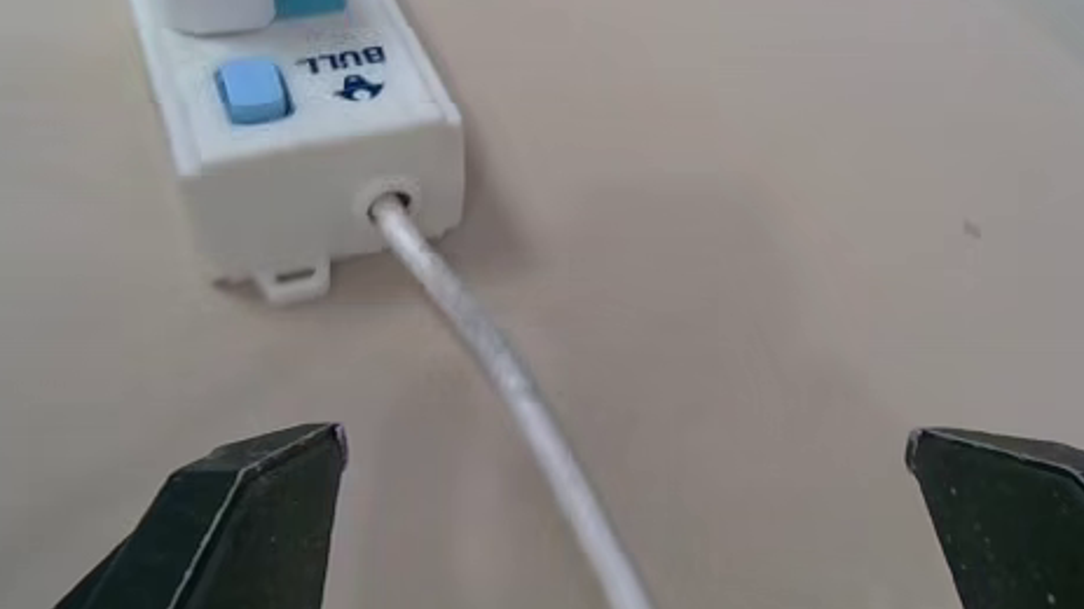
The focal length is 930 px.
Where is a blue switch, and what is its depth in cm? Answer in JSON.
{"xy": [254, 94], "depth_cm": 19.3}
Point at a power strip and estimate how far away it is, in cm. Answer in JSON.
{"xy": [317, 113], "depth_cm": 19.7}
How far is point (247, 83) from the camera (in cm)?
19.5
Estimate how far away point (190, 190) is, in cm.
18.7
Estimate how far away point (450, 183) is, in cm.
21.5
